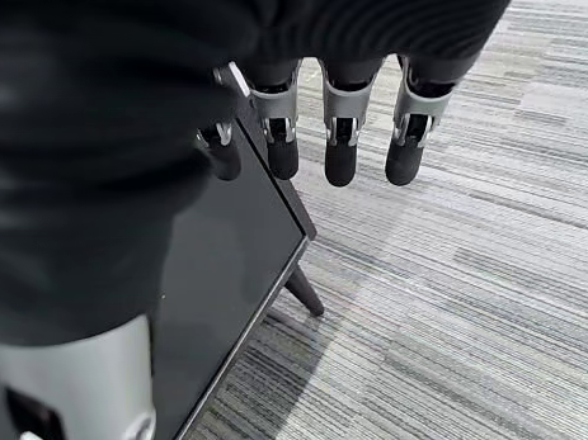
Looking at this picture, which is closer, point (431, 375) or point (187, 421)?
point (187, 421)

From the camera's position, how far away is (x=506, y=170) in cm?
71.7

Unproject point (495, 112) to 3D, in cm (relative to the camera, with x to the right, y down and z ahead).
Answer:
(39.2, -20.7, 80.2)

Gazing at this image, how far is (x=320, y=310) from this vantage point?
655 millimetres

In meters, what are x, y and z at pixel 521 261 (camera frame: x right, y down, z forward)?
(0.351, 0.065, 0.608)

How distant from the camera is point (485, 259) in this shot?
0.629 metres

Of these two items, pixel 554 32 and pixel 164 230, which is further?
pixel 554 32

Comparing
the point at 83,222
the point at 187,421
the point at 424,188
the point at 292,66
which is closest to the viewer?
the point at 83,222

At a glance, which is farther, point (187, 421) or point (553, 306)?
point (553, 306)

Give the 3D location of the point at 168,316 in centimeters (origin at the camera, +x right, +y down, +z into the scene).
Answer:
(-10.3, 8.0, 32.7)

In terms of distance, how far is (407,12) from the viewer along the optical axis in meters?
0.076

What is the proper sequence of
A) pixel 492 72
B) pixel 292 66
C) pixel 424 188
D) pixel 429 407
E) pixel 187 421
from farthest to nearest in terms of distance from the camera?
pixel 492 72, pixel 424 188, pixel 429 407, pixel 187 421, pixel 292 66

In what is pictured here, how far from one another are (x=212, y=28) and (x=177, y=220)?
255mm

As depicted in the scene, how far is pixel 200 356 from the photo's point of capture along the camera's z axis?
0.375 meters

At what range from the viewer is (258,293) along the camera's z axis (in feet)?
1.393

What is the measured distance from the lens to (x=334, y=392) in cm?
58.4

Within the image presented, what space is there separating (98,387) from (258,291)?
360 mm

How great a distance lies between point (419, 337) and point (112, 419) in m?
0.584

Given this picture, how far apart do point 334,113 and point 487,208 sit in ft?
2.004

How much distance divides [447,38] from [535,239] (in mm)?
647

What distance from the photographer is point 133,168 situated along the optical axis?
68mm

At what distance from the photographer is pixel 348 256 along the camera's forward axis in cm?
71.9

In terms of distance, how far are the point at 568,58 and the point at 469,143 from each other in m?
0.273
